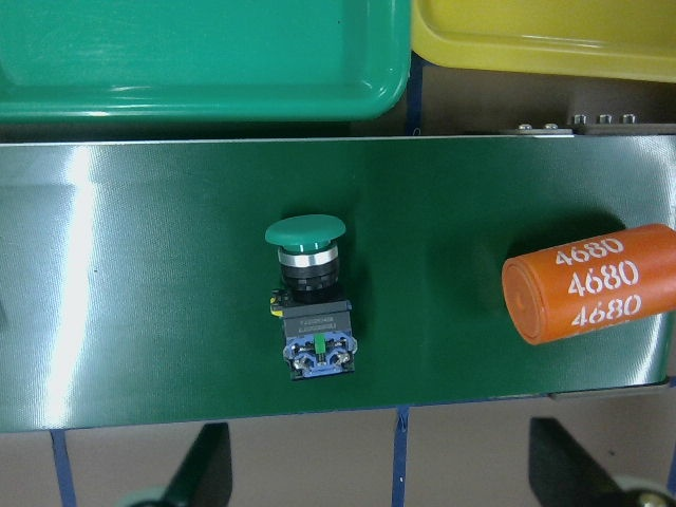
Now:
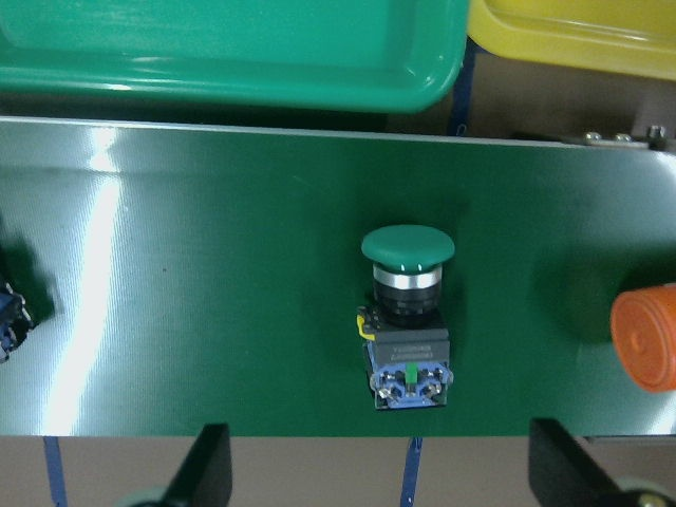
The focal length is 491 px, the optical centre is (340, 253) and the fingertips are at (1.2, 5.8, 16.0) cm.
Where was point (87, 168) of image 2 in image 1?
[67, 182]
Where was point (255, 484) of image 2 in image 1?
[248, 472]
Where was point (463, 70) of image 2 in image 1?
[411, 79]
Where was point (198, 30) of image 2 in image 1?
[172, 61]
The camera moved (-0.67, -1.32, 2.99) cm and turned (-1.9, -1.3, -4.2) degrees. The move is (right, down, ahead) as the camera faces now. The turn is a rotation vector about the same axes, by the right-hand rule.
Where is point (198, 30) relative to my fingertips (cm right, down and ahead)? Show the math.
Match in image 1: (172, 61)
Lens distortion: small
With the camera's turn undone = (172, 61) rotated by (1.9, 1.3, 4.2) degrees = (197, 32)
Parallax in y = 32 - 30 = 2 px, too small to triangulate
Depth by eye ≈ 24.9 cm
Right of the camera = (x - centre x) × depth / focal length = (198 - 340) × 24.9 / 491 = -7.2 cm
Down from the camera = (y - centre y) × depth / focal length = (30 - 253) × 24.9 / 491 = -11.3 cm
From the fingertips = (right, down, depth) - fingertips = (-7.2, -11.3, 24.9) - (1.2, 5.8, 16.0) = (-8.4, -17.1, 8.9) cm
If I closed now, would that point be between the fingertips? no
